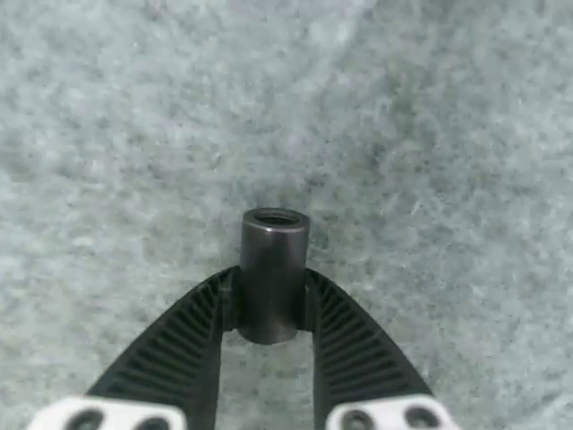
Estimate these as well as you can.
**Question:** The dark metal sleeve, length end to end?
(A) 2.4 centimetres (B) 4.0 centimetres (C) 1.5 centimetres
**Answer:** B

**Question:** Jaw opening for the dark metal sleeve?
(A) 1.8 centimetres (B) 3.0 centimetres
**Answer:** A

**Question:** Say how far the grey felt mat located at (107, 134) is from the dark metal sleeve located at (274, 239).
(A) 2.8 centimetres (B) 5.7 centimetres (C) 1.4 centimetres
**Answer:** B

